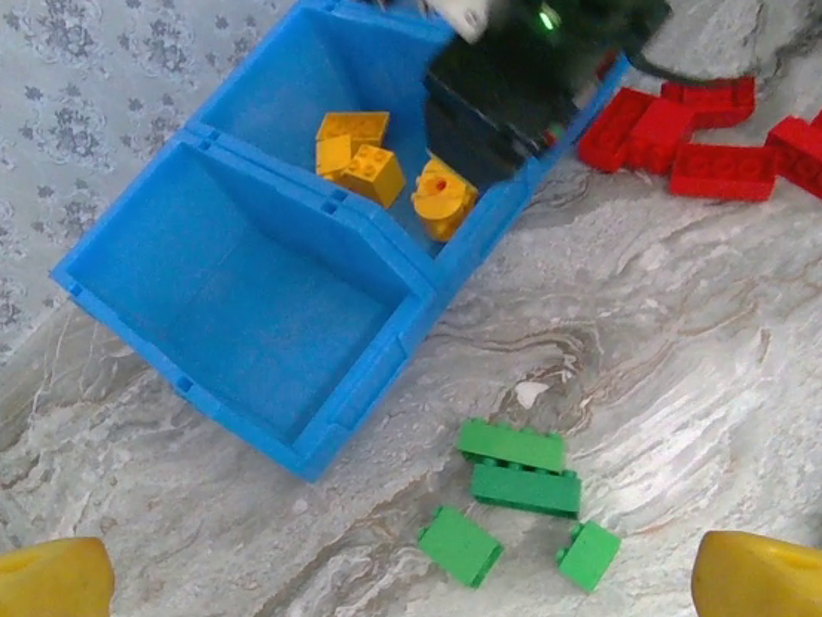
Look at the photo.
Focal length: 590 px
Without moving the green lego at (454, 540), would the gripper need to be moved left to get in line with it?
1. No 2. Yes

1

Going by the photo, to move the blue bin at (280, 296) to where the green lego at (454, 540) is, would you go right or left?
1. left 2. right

2

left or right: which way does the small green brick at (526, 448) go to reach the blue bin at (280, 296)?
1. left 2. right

1

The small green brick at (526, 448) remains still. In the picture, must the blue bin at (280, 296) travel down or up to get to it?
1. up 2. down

2

